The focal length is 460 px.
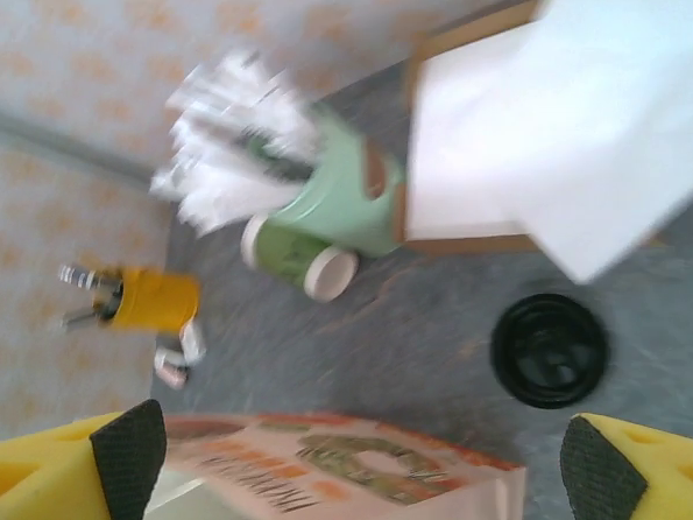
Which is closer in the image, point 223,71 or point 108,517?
point 108,517

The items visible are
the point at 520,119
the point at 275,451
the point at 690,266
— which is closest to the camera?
the point at 275,451

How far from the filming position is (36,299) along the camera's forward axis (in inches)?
27.42

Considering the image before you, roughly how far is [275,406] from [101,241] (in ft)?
1.500

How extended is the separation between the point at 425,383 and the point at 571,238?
0.197 m

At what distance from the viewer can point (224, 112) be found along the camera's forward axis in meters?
0.369

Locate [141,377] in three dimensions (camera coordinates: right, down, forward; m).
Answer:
(-0.360, 0.206, 0.801)

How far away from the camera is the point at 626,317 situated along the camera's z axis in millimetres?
341

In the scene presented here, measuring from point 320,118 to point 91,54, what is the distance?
1.207ft

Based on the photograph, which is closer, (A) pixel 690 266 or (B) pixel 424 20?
(A) pixel 690 266

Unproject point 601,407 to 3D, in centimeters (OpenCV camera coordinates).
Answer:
(19.4, 11.2, 33.9)

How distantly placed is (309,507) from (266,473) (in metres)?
0.041

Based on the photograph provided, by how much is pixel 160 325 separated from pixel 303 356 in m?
0.255

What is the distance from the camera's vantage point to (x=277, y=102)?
30.7cm

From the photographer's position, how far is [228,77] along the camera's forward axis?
0.358 meters

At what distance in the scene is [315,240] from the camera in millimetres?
485

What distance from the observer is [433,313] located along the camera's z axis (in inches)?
17.53

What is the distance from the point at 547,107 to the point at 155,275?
546mm

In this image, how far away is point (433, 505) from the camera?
0.247 meters

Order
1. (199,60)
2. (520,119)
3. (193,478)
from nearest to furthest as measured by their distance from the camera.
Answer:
(193,478) < (520,119) < (199,60)

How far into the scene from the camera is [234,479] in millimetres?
225

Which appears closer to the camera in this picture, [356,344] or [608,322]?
[608,322]

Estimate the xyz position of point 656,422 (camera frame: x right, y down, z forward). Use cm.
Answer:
(22.1, 11.6, 31.6)
